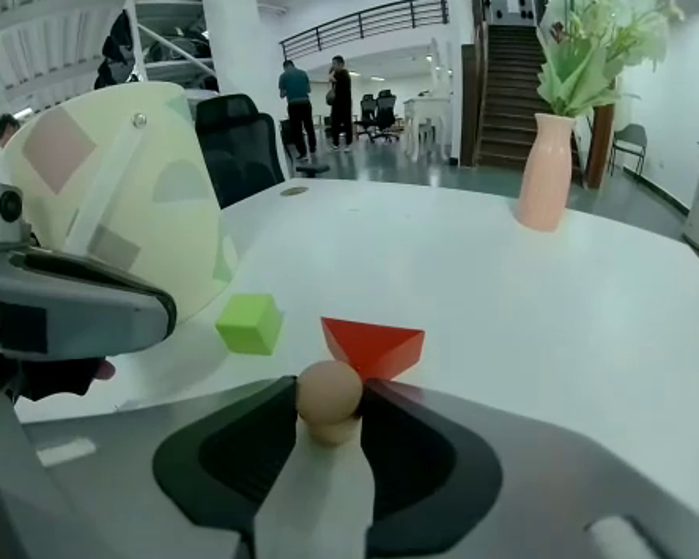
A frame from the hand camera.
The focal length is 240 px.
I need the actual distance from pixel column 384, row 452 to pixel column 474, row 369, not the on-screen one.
71 millimetres.
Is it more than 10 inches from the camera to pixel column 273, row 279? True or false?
False.
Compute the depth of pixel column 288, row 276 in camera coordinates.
216 millimetres.
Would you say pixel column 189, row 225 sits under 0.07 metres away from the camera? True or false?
False.
